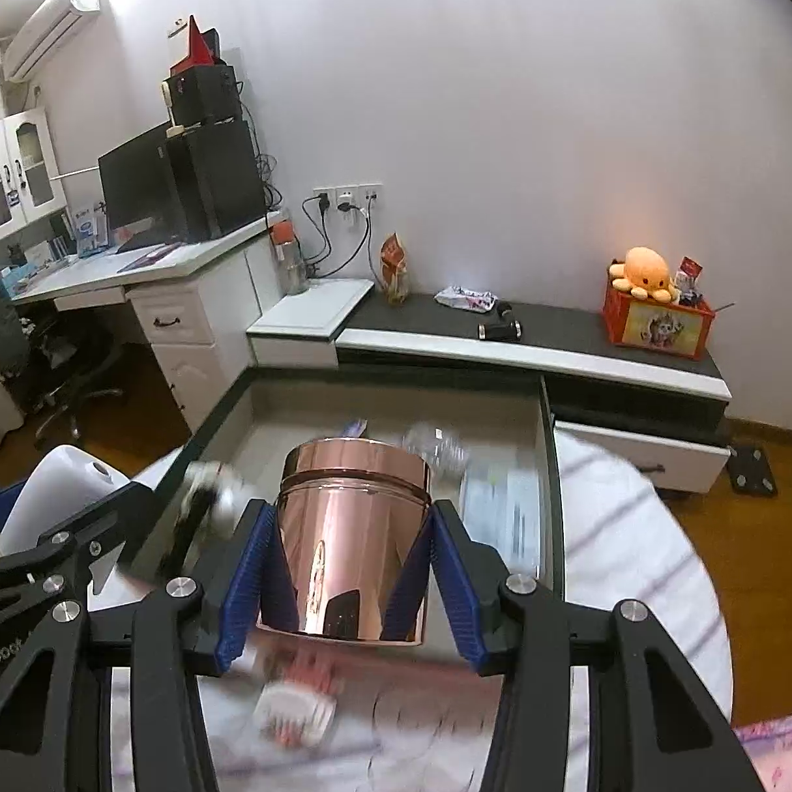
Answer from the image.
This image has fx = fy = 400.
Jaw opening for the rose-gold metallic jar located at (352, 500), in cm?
3.4 centimetres
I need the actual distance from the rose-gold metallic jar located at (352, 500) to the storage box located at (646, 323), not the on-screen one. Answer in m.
1.160 metres
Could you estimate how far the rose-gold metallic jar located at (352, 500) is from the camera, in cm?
10.1 centimetres
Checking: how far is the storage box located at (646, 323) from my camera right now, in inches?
34.2 inches
